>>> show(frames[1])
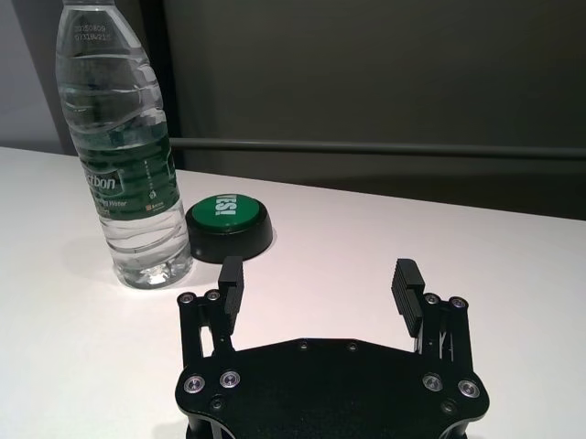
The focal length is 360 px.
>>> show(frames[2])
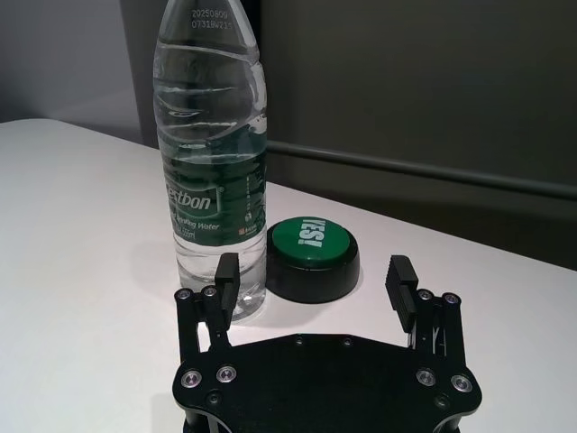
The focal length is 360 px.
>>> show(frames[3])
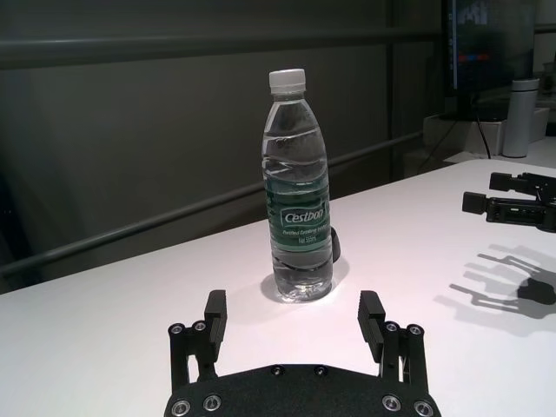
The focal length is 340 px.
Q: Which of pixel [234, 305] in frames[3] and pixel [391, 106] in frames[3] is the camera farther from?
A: pixel [391, 106] in frames[3]
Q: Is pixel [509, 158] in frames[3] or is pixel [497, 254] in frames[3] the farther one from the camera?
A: pixel [509, 158] in frames[3]
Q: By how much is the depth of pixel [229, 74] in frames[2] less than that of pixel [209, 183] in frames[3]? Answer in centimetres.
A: 84.6
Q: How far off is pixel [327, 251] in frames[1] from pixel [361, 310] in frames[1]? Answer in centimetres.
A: 8.3
